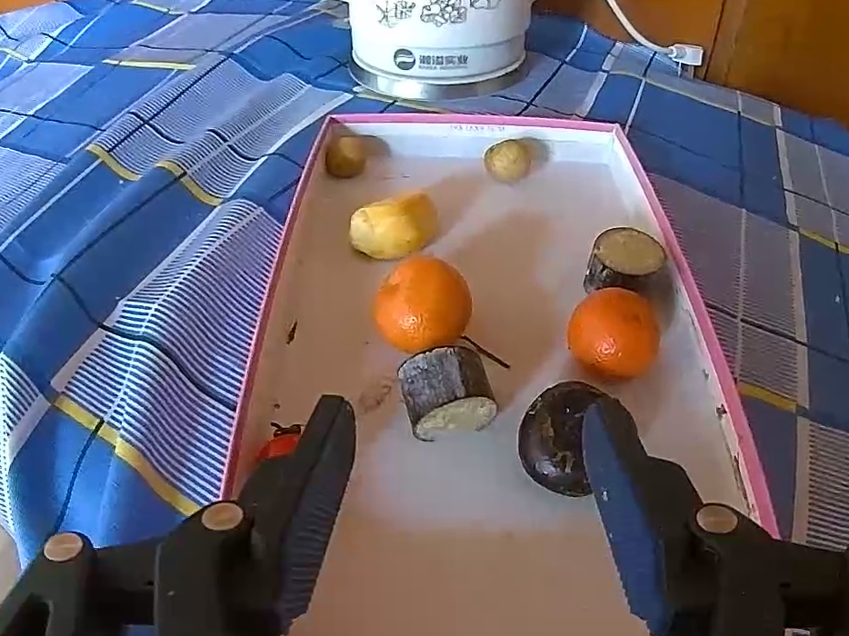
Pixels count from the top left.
the cut dark cylinder at <443, 384> span across ... 33 millimetres
the cut dark cylinder at <443, 384> z distance from camera ... 200 millimetres
farther item, the dark round fruit at <549, 438> vs the yellow fruit at <387, 229> ... The yellow fruit
